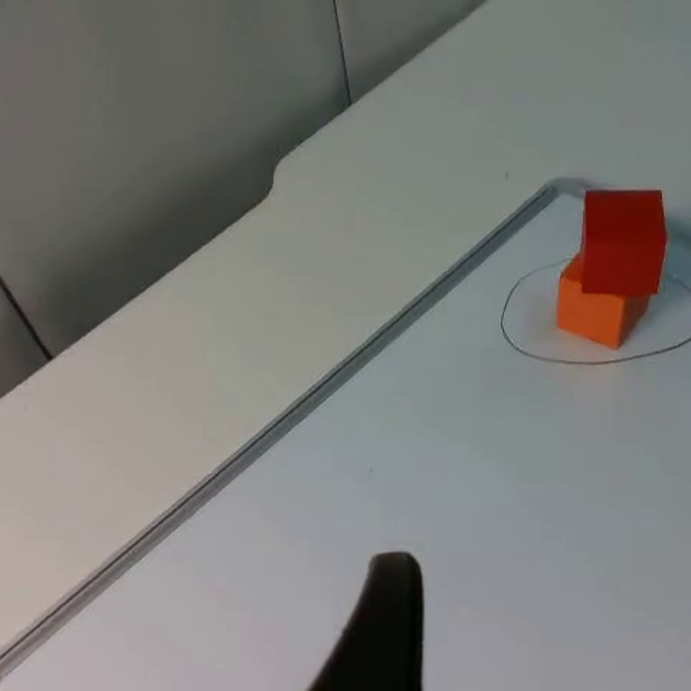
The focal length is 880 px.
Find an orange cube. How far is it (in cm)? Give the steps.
Position in the image: (601, 317)
Edges: (559, 285), (632, 328)
Apparent size = √((632 − 559)² + (328 − 285)²) = 85 px
Actual size ≈ 6.2 cm
Depth = focal length × actual size ÷ apparent size = 880 × 6.2 ÷ 85 = 64.2 cm
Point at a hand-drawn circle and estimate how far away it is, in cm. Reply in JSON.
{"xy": [677, 317], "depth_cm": 65.7}
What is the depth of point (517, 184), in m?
0.788
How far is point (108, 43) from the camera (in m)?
0.689
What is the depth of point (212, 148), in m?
0.820
